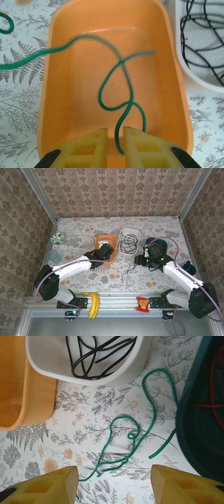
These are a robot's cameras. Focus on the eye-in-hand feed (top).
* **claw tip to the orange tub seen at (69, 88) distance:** 0.146 metres
